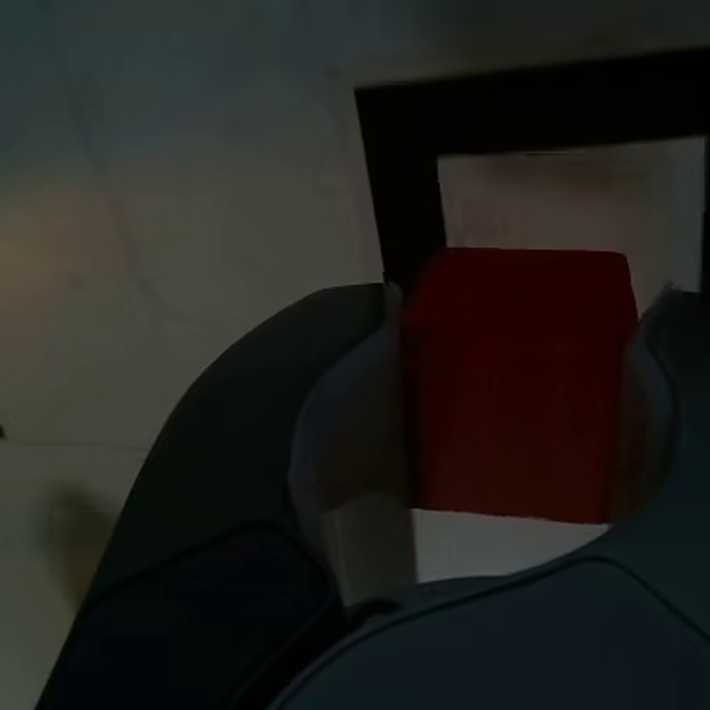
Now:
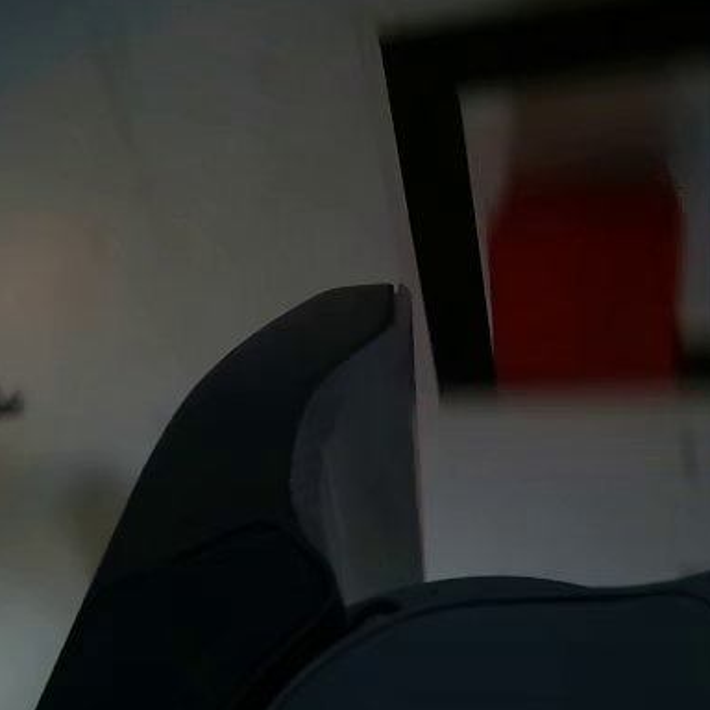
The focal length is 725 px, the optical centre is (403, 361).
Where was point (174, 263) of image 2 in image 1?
[149, 304]
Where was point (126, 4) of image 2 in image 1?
[99, 48]
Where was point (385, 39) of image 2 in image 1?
[360, 89]
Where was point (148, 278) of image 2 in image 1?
[124, 317]
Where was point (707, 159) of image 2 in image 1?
[688, 233]
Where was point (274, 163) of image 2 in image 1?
[247, 213]
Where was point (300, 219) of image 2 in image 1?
[273, 269]
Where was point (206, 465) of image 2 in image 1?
on the gripper
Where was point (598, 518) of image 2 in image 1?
hidden
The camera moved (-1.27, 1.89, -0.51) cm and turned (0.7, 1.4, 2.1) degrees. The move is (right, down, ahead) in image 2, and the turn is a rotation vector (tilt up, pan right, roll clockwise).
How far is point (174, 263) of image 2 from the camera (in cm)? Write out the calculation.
Same point in image 1: (149, 304)
Lens distortion: small
With the camera's turn undone = (149, 304) rotated by (-0.7, -1.4, -2.1) degrees = (127, 322)
Parallax in y = 322 − 263 = 59 px
Pixels from centre = 322 − 361 = -39 px
Depth = (focal length × move down − pixels from centre × move ahead) ÷ parallax = (725 × 1.89 − (-39) × (-0.51)) ÷ 59 = (1370.25 − 19.89) ÷ 59 = 1350.36 ÷ 59 = 22.9 cm
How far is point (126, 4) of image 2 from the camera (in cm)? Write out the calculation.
Same point in image 1: (99, 48)
Lens distortion: small
With the camera's turn undone = (99, 48) rotated by (-0.7, -1.4, -2.1) degrees = (68, 67)
Parallax in y = 67 − 4 = 63 px
Pixels from centre = 67 − 361 = -294 px
Depth = (focal length × move down − pixels from centre × move ahead) ÷ parallax = (725 × 1.89 − (-294) × (-0.51)) ÷ 63 = (1370.25 − 149.94) ÷ 63 = 1220.31 ÷ 63 = 19.4 cm
